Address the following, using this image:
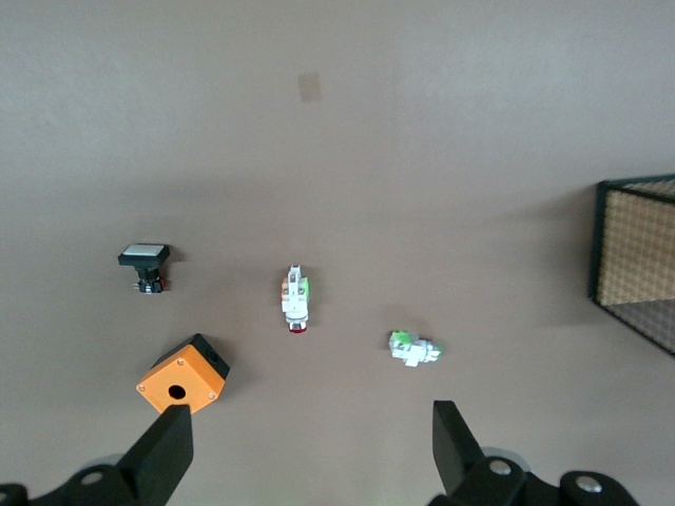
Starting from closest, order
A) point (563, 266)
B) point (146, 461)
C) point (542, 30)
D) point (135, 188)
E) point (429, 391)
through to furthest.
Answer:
point (146, 461), point (542, 30), point (135, 188), point (563, 266), point (429, 391)

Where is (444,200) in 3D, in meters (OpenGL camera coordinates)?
(0.124, 0.068, -0.490)

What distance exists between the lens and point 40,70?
1.454 feet

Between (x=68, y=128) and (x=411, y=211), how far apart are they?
1.342 ft

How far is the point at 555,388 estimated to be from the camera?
0.57 metres

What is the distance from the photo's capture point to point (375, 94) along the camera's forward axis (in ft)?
1.48

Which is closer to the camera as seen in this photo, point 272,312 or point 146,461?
point 146,461

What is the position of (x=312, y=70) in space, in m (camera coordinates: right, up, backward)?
(-0.031, 0.205, -0.444)

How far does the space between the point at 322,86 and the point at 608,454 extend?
26.15 inches

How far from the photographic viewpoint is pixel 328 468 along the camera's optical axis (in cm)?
61.8

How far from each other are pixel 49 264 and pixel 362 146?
421 mm

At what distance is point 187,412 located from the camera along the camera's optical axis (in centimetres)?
14.8

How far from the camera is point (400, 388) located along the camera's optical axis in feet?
1.88

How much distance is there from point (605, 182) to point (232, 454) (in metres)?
0.62

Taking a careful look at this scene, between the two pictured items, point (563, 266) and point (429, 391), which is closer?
point (563, 266)

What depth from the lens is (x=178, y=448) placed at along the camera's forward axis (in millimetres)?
138

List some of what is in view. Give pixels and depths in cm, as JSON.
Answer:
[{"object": "orange box", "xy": [185, 375], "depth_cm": 48.9}, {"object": "green-capped switch", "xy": [413, 349], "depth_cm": 51.3}, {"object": "red button", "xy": [296, 306], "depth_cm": 49.5}]

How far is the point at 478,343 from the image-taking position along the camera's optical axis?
550 millimetres
